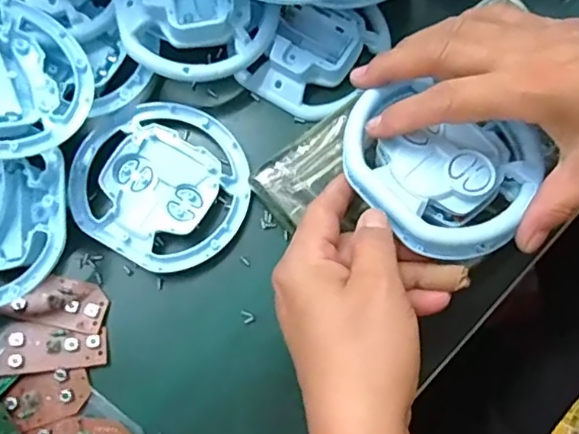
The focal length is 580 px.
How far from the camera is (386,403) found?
0.747 feet

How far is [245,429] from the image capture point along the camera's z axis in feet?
1.065

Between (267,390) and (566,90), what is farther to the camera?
(267,390)

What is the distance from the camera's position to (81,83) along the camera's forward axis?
33.7 centimetres

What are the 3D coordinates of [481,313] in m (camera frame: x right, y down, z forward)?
(0.113, 0.057, 0.341)

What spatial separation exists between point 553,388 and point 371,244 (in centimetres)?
19.6

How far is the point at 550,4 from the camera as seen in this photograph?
0.397 meters

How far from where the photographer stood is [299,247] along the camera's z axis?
0.268 m

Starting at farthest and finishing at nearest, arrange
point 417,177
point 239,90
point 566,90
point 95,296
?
point 239,90 → point 95,296 → point 417,177 → point 566,90

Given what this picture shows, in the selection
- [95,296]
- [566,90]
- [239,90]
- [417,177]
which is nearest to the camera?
[566,90]

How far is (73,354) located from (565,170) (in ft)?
0.911

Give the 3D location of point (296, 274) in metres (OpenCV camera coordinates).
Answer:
(0.003, 0.026, 0.256)

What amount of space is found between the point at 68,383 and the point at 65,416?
0.018m

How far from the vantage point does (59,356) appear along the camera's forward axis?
323 mm

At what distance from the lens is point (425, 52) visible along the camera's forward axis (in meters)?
0.288

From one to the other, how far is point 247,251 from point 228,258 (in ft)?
0.040

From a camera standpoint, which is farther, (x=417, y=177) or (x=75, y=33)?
(x=75, y=33)

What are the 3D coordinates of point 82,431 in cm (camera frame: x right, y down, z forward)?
(-11.5, 11.9, 31.6)

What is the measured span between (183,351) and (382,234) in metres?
0.139

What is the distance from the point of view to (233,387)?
33.0 cm

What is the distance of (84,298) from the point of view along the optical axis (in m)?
0.335

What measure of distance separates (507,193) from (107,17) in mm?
257
